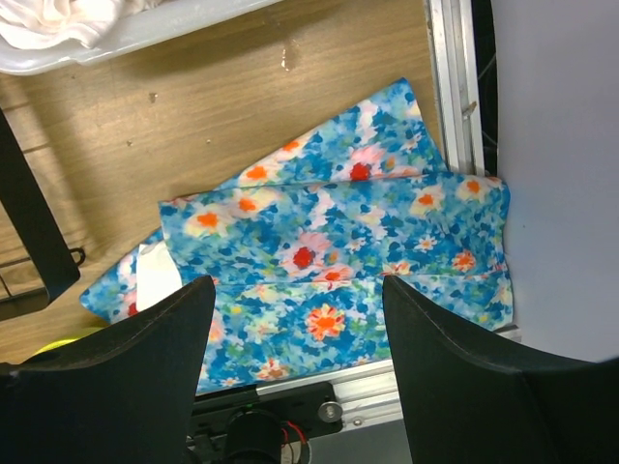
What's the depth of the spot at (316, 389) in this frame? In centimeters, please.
43.4

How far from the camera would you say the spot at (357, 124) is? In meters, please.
0.325

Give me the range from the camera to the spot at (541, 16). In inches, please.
11.1

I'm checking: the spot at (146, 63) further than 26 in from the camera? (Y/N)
N

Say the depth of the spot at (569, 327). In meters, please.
0.316

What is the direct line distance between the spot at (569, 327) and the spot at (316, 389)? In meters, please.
0.262

